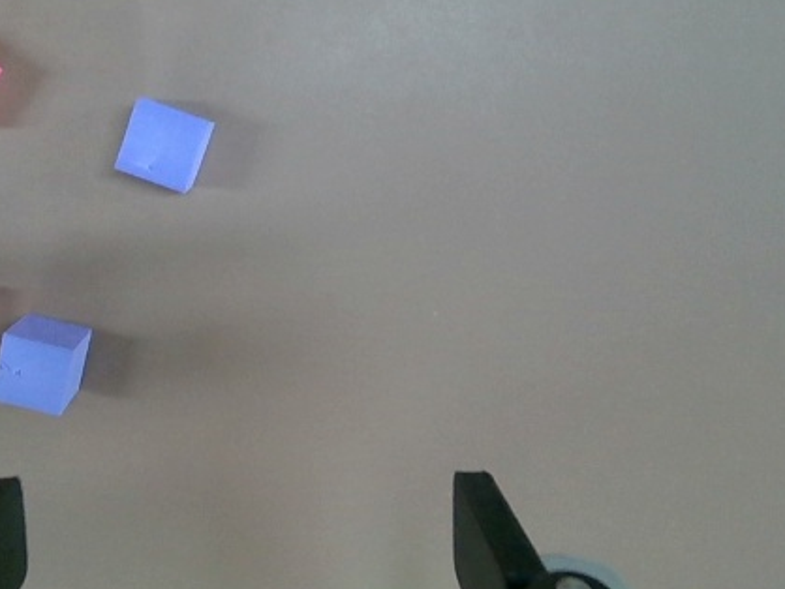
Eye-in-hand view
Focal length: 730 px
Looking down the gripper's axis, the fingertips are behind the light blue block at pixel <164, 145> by 42.0 cm.
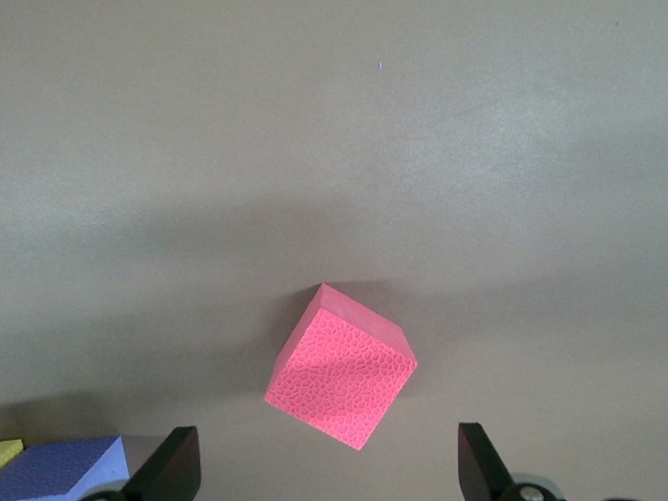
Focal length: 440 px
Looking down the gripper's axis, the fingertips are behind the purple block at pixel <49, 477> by 8.6 cm.
